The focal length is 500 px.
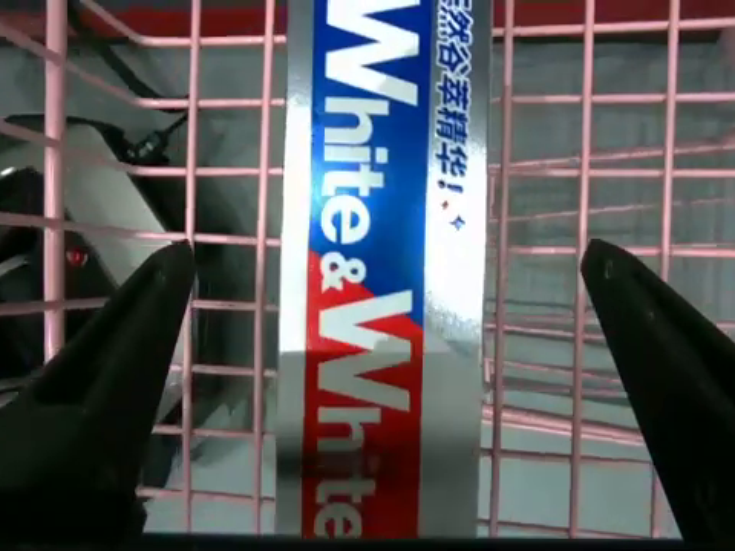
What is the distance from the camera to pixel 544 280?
73.6 cm

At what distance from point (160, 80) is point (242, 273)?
36.8cm

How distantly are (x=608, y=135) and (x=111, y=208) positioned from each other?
0.680 meters

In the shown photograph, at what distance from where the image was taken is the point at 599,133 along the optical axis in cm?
72.8

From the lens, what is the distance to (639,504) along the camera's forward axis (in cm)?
71.5

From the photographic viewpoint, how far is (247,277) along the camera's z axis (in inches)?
31.36

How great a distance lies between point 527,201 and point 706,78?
0.934 ft

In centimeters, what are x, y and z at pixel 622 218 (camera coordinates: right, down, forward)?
(35.6, -8.0, 71.6)

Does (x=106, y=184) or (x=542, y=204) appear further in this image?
(x=542, y=204)

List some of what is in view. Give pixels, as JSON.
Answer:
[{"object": "toothpaste box", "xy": [380, 184]}]

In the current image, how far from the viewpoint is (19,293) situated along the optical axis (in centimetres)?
63.5

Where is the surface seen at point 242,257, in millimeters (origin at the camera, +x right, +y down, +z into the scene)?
(-204, -27, 800)

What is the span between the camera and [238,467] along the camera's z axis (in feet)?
2.609

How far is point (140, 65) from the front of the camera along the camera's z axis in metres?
0.839

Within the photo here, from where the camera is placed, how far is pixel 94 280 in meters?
0.601

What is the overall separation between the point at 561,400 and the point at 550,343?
8.3 centimetres

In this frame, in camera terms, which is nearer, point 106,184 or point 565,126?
point 106,184
